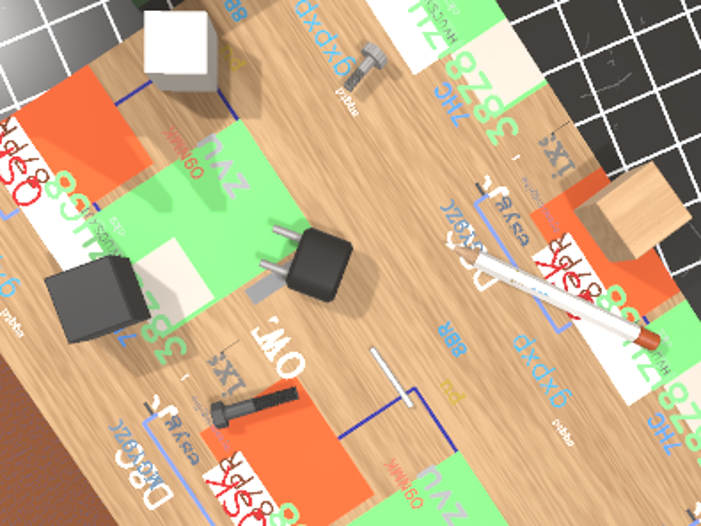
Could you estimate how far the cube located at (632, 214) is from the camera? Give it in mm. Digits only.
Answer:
344
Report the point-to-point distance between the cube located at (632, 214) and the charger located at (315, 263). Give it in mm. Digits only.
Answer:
158
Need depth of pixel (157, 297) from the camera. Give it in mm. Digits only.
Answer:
371
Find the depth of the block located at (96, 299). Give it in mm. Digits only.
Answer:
336
